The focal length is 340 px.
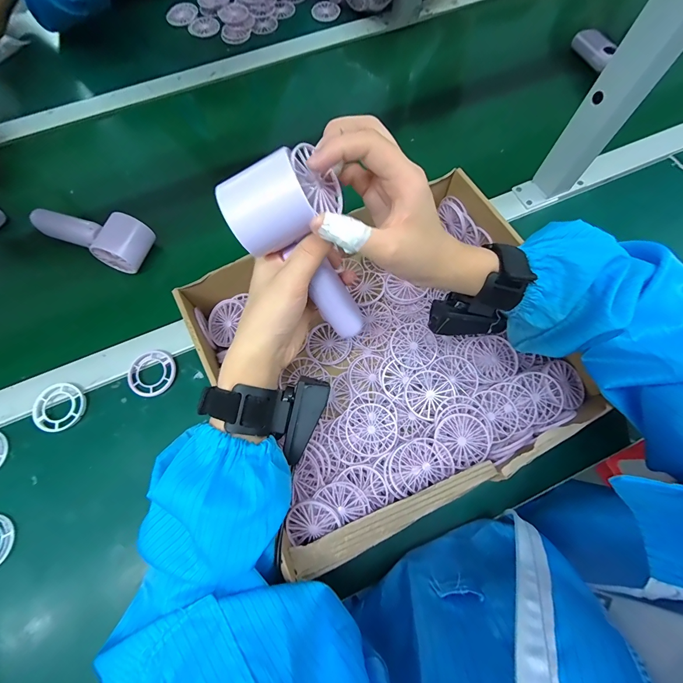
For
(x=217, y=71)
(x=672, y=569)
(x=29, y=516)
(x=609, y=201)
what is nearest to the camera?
(x=672, y=569)

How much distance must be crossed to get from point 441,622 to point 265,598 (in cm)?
11.7

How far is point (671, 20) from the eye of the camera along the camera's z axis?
324mm

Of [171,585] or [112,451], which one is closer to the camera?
[171,585]

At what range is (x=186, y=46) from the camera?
2.002 feet

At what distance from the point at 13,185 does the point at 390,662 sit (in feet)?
2.85

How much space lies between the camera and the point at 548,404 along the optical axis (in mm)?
343

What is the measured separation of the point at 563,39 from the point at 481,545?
1.64m

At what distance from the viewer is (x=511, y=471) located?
281 mm

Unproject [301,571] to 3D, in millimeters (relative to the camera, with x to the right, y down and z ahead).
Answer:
(-32, 185, 276)

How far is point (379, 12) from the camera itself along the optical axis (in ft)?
2.06

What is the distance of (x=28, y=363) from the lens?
428 mm

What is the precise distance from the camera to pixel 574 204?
50.1 centimetres

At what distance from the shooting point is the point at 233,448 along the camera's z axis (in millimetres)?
239

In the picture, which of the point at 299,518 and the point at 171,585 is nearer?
the point at 171,585

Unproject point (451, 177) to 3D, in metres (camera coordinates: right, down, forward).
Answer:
(0.131, -0.194, 0.404)

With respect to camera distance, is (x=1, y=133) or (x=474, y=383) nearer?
(x=474, y=383)

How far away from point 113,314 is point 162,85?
1.315 ft

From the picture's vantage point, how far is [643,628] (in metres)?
0.18

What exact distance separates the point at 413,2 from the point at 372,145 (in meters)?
0.64

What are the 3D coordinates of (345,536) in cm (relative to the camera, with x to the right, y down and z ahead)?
(0.3, 16.4, 28.7)

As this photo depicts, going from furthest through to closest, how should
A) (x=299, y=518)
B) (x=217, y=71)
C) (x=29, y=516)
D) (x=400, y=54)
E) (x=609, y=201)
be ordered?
(x=400, y=54) > (x=217, y=71) > (x=609, y=201) > (x=29, y=516) > (x=299, y=518)

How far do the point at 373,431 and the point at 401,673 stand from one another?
17.4 centimetres
